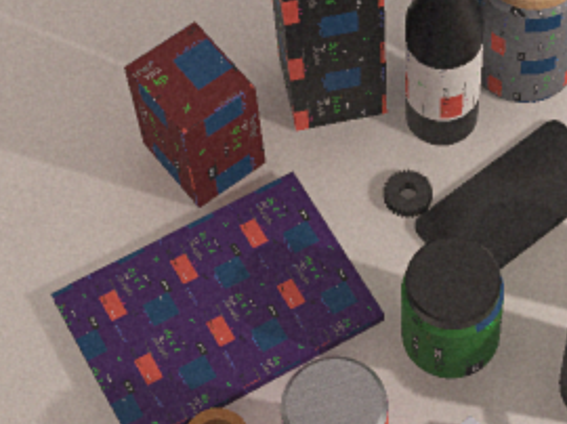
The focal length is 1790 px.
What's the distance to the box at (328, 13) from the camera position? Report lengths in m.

Roughly 1.33 meters from the viewpoint.

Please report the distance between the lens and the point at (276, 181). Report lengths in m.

Maybe 1.43 meters.

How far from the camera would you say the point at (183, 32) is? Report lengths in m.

Close to 1.38 meters.

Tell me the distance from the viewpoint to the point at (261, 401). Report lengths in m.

Depth: 1.36 meters.

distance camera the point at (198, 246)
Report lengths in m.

It's 1.41 meters away.

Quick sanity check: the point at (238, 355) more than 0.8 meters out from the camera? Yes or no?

yes

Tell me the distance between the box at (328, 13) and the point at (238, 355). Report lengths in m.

Straight line: 0.27 meters.

